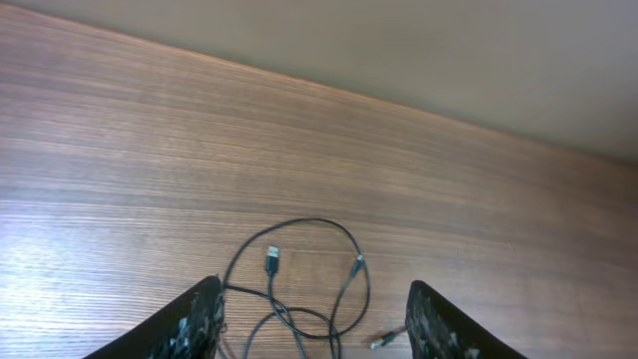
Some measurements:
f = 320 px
Ignoring sideways offset, the small connector at [273, 250] is ahead of the fingertips along the gripper's pointing direction by 24.0 cm.
Aligning the TCP with the small connector at [273, 250] requires a shift to the left.
